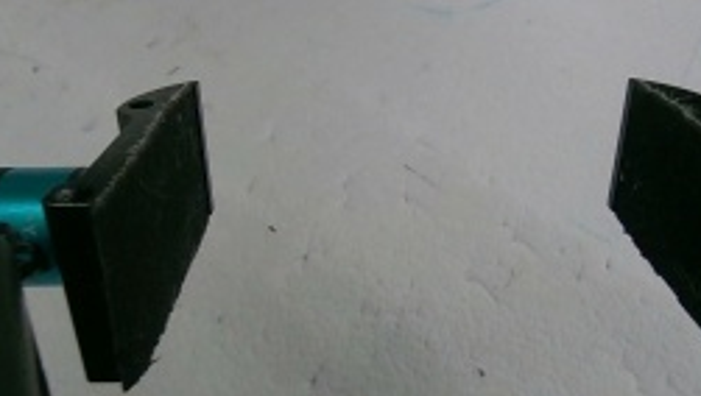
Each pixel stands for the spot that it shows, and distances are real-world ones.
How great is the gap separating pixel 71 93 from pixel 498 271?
14.2 cm

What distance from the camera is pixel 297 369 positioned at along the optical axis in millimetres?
154

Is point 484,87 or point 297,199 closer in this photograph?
point 297,199

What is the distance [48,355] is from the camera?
0.152 meters

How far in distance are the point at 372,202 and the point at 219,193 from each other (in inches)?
1.76

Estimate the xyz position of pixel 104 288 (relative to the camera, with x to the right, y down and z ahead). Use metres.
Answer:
(-0.030, 0.011, 0.076)

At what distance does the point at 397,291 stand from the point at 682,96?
0.092 m

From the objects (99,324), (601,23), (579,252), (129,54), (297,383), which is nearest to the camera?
(99,324)

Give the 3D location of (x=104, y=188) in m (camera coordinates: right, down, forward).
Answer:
(-0.030, -0.001, 0.076)

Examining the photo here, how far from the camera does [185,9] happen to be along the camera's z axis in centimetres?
21.4

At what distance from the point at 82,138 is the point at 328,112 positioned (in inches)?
2.97

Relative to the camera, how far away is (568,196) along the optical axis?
7.28 inches

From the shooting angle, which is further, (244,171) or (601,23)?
(601,23)

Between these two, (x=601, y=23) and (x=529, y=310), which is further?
(x=601, y=23)

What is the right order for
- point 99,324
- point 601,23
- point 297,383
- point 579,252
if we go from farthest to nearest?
point 601,23, point 579,252, point 297,383, point 99,324

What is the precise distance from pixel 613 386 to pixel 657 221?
2.97 inches

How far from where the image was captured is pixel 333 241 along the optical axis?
17.3 cm

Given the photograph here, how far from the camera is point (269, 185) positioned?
0.591 ft

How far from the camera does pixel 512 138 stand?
7.65 inches

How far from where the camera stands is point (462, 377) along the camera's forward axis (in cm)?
15.6

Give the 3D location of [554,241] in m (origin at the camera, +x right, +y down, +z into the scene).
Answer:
(0.059, 0.012, 0.177)

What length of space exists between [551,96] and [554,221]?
0.049 m

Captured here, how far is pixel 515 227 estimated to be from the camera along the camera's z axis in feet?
0.585
